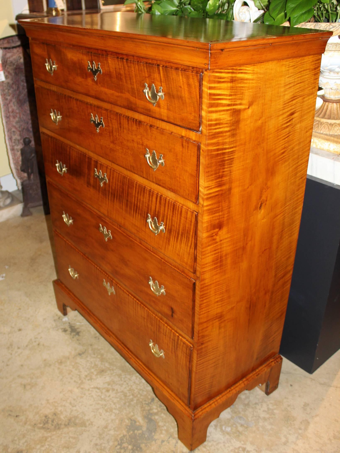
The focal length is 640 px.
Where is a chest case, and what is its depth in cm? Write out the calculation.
Position in the image: (176, 193)
Opposite edges: (154, 16), (205, 437)
Size in pixels = √((205 − 154)² + (437 − 16)²) = 424 px
Physical size ≈ 141.4 cm
Distance = focal length × physical size ÷ size in pixels = 640 × 141.4 ÷ 424 = 213.4 cm
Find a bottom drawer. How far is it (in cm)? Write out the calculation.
Position in the image: (126, 318)
Opposite edges: (54, 231), (187, 394)
Size in pixels = √((187 − 54)² + (394 − 231)²) = 210 px
Physical size ≈ 82.1 cm
Distance = focal length × physical size ÷ size in pixels = 640 × 82.1 ÷ 210 = 250.2 cm
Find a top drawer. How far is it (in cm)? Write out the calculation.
Position in the image: (121, 82)
Opposite edges: (31, 56), (200, 105)
Size in pixels = √((200 − 31)² + (105 − 56)²) = 176 px
Physical size ≈ 55.3 cm
Distance = focal length × physical size ÷ size in pixels = 640 × 55.3 ÷ 176 = 201.1 cm
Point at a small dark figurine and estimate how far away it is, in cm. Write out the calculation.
Position in the image: (31, 178)
Opposite edges: (28, 136), (31, 214)
Size in pixels = √((31 − 28)² + (214 − 136)²) = 78 px
Physical size ≈ 49.0 cm
Distance = focal length × physical size ÷ size in pixels = 640 × 49.0 ÷ 78 = 402.1 cm
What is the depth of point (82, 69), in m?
2.203
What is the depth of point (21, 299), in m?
3.221
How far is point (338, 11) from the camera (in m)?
2.351
